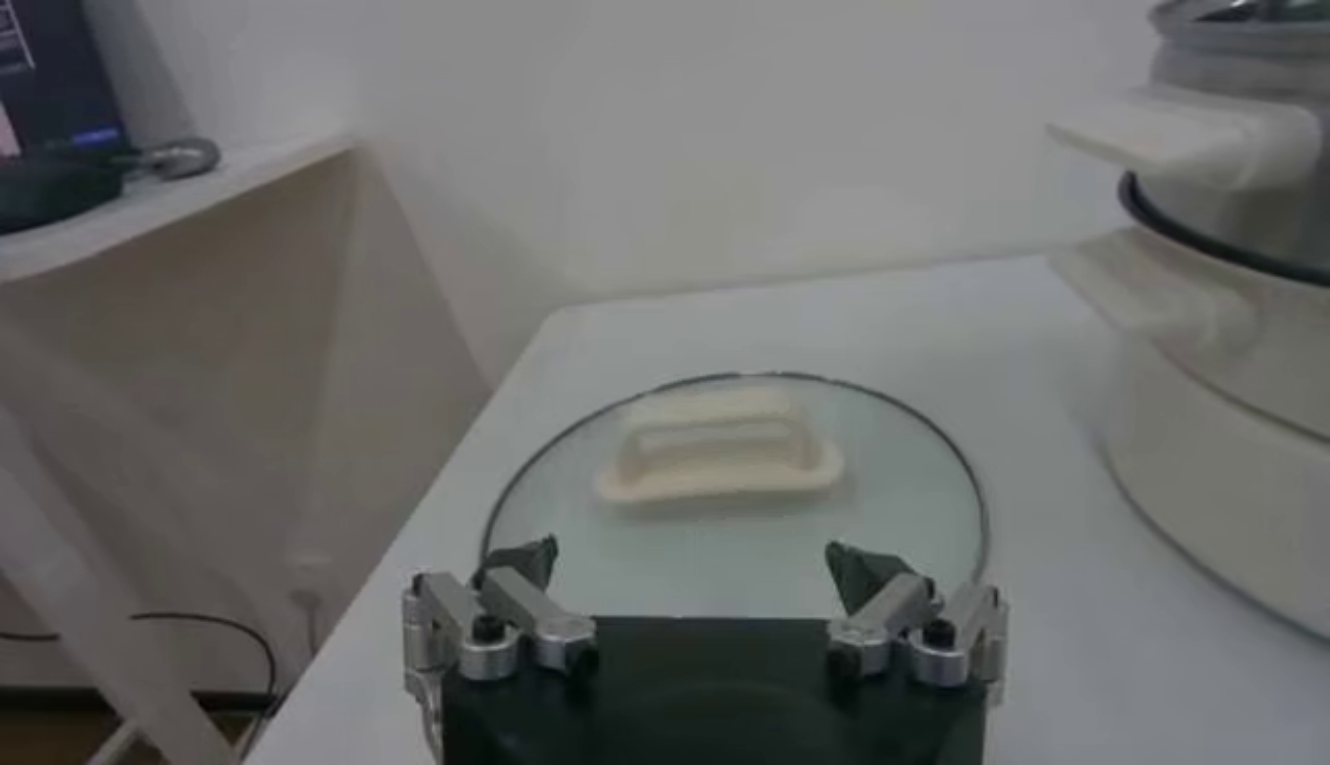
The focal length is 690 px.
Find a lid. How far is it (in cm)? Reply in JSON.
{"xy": [695, 493], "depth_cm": 36.7}
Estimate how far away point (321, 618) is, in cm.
103.8
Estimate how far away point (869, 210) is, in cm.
62.8
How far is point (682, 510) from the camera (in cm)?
39.7
